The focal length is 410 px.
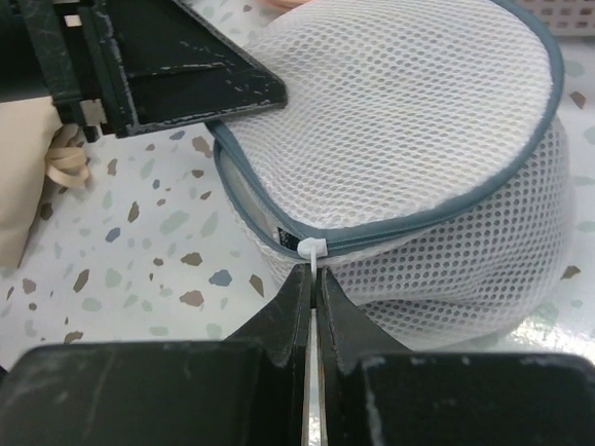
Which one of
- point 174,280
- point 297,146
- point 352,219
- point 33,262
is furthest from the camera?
point 33,262

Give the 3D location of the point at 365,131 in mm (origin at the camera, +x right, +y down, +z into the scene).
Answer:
(30, -40, 177)

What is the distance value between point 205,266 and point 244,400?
28.0 cm

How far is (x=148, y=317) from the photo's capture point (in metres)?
0.308

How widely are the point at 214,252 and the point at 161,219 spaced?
0.064m

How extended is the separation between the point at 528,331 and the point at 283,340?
0.617 feet

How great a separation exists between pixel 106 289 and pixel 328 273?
0.859 ft

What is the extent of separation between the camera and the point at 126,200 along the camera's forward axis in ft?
1.191

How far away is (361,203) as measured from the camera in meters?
0.156

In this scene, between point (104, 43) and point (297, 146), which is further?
point (297, 146)

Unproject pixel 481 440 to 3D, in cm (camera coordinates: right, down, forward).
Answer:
(1.4, 1.6, 2.9)

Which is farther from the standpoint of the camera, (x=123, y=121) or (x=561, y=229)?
(x=561, y=229)

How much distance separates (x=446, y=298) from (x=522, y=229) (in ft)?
0.150

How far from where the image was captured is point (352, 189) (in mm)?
161

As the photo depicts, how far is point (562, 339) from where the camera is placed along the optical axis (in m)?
0.205

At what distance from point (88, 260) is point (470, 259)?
1.025 feet

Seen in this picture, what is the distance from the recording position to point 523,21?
0.589 feet

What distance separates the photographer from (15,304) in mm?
366

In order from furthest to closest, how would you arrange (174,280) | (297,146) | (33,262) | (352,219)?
(33,262)
(174,280)
(297,146)
(352,219)

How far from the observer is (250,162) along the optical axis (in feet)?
0.615

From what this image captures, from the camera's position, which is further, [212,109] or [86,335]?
[86,335]

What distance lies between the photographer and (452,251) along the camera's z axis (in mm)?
169

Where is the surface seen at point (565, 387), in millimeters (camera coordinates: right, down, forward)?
(21, 13, 31)
